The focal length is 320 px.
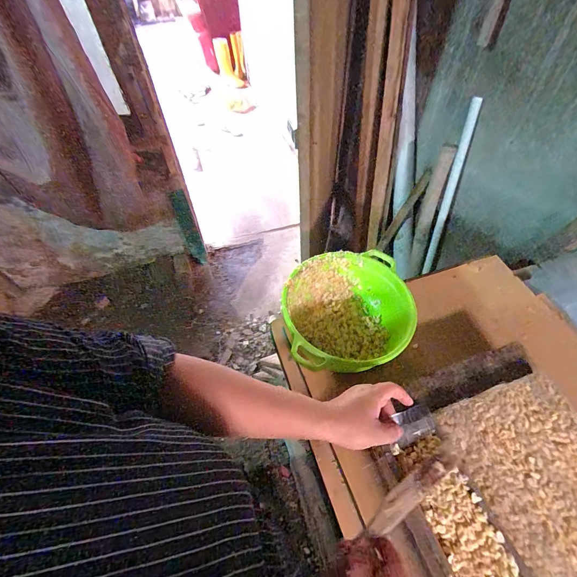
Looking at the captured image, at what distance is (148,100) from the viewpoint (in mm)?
1134

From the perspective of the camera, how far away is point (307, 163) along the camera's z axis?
3.112 ft

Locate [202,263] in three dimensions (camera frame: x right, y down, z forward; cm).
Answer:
(-49.4, -14.1, 182.7)

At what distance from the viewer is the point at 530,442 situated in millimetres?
407

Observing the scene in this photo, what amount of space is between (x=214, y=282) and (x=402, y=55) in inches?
51.67

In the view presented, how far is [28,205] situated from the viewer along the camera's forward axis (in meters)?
1.255

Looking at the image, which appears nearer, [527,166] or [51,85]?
[527,166]

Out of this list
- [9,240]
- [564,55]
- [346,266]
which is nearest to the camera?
[346,266]

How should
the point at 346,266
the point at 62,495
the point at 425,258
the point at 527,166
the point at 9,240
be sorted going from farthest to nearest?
the point at 9,240, the point at 425,258, the point at 527,166, the point at 346,266, the point at 62,495

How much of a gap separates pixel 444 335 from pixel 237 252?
1.534m

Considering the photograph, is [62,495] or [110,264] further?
[110,264]

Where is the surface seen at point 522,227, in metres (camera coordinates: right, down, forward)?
(0.639, -0.166, 0.868)

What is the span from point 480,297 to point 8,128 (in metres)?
1.442

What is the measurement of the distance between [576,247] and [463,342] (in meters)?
0.414

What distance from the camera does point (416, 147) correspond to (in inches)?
44.98

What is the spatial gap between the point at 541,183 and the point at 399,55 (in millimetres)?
602

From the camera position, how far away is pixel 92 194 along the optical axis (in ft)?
4.135

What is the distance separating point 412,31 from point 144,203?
3.904ft

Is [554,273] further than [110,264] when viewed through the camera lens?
No

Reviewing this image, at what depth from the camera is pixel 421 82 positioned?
1.049 m

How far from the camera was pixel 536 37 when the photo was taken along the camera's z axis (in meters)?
0.706

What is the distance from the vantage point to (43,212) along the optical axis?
1.302 meters

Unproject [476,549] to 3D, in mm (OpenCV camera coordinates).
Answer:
(202, 281, 338)
